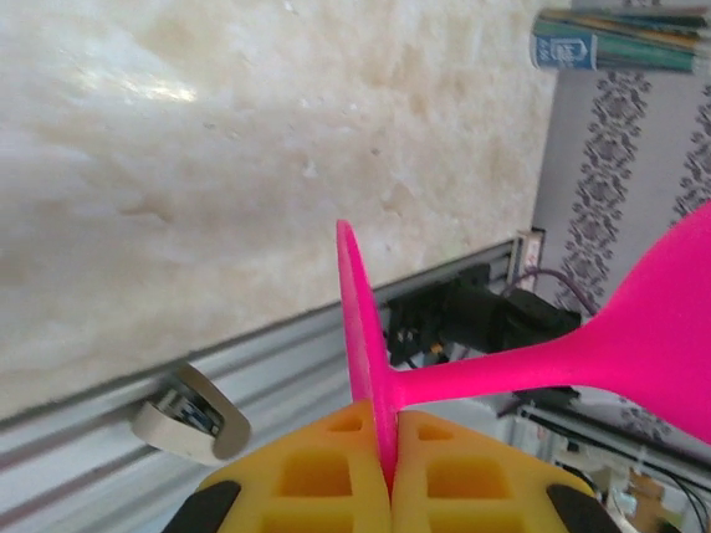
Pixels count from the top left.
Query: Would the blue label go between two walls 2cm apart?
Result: No.
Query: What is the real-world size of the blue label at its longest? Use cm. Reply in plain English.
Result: From one end to the other, the blue label is roughly 7.0cm.
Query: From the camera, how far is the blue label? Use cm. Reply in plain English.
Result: The distance from the camera to the blue label is 55.2cm.
